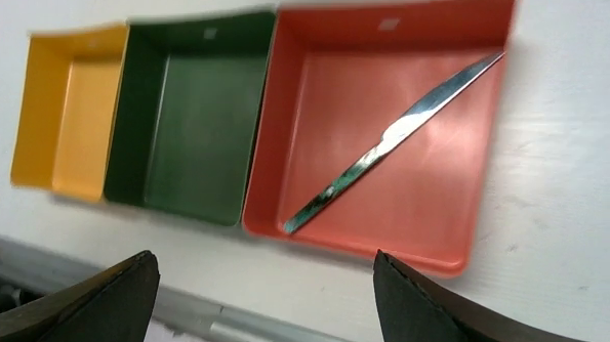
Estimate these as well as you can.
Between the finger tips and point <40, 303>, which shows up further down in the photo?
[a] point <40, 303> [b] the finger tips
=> [a]
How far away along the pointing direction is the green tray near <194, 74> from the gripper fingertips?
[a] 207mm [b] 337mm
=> [b]
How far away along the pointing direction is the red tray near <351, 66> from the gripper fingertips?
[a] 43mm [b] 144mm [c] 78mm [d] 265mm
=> [d]
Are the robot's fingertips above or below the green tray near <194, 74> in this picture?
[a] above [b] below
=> [b]
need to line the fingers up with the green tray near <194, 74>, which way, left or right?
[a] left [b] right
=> [a]
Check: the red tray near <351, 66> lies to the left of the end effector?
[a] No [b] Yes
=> [a]
